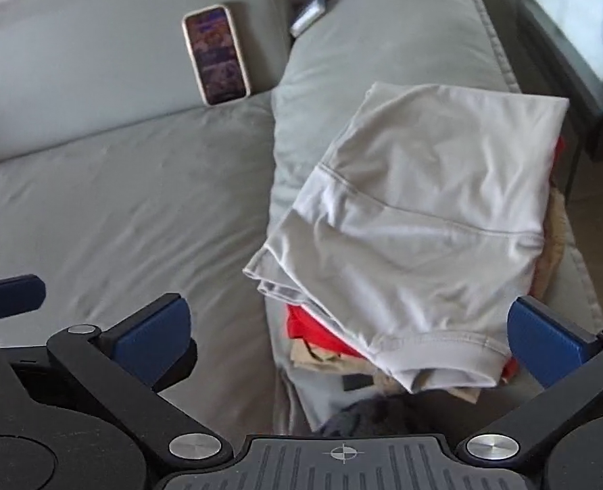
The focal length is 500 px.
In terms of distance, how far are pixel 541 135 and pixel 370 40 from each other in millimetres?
350

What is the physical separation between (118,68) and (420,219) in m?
0.627

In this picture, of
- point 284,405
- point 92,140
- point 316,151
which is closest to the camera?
point 284,405

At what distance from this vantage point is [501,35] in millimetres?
834

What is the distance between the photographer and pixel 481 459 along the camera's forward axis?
0.057 metres

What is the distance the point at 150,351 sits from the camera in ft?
0.373

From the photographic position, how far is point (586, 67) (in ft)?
2.108

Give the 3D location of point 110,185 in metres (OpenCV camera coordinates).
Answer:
(-0.299, -0.087, 0.744)

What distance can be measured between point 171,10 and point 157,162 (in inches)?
9.72

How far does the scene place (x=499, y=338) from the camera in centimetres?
32.0

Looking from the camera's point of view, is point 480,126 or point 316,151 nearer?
point 480,126

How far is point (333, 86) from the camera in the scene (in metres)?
0.648

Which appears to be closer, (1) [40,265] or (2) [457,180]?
(2) [457,180]

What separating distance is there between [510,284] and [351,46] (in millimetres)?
459

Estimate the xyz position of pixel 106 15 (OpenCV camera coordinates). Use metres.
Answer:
(-0.334, -0.370, 0.734)

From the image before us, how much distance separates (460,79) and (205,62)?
0.404 meters

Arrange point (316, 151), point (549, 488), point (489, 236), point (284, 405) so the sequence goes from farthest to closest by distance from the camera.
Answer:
point (316, 151) → point (284, 405) → point (489, 236) → point (549, 488)

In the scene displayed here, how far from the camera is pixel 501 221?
1.212ft

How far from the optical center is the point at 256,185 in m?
0.672

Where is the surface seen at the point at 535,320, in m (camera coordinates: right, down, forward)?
(0.055, 0.019, 0.110)

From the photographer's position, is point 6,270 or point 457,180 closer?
point 457,180

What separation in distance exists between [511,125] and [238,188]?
38.1 cm

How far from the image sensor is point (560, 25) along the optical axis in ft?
2.304
